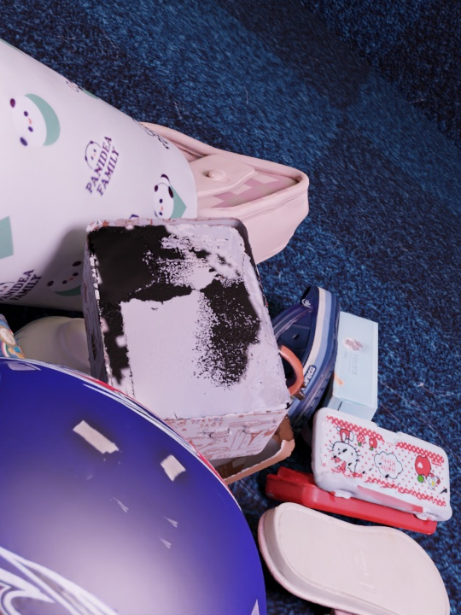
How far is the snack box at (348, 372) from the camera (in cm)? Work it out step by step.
Opposite edges: (366, 318), (349, 414)
Physical size: about 11.0 cm
Size in pixels = sqrt((366 - 349)^2 + (414 - 318)^2) = 97 px
Focal length: about 780 px
Depth = focal length * physical size / size in pixels = 780 * 11.0 / 97 = 88.5 cm
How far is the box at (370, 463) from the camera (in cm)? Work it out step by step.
Opposite edges: (270, 475), (447, 518)
Physical size: about 18.8 cm
Size in pixels = sqrt((447 - 270)^2 + (518 - 475)^2) = 182 px
Depth = focal length * physical size / size in pixels = 780 * 18.8 / 182 = 80.6 cm
